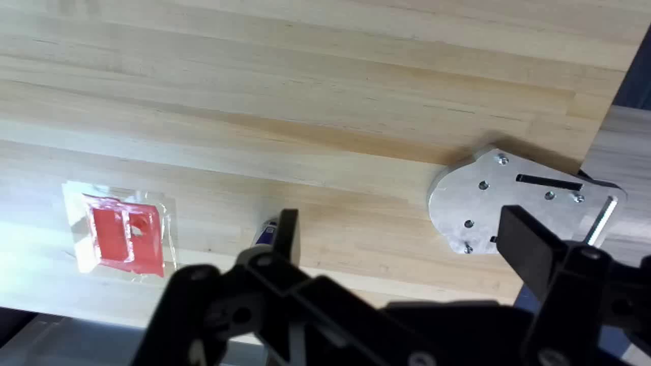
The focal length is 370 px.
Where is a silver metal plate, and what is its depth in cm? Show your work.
Position in the image: (475, 186)
Endpoints: (428, 201), (626, 196)
Apparent size = sqrt((626 - 428)^2 + (201 - 196)^2) = 198 px
Real size ≈ 28.6 cm
Depth = focal length * real size / apparent size = 370 * 28.6 / 198 = 53.4 cm
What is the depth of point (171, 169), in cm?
59.9
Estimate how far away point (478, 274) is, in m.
0.653
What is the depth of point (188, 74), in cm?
52.8
